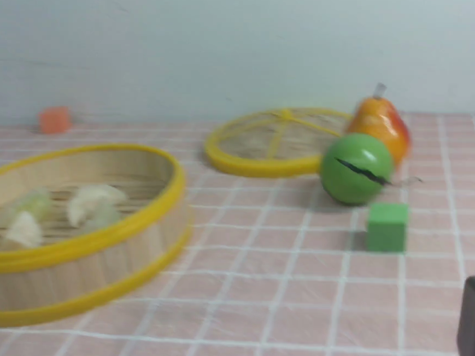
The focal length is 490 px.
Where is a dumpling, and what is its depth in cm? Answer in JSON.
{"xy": [93, 194], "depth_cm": 48.9}
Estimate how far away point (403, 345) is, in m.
0.349
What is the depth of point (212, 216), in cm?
53.6
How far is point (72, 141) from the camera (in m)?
0.784
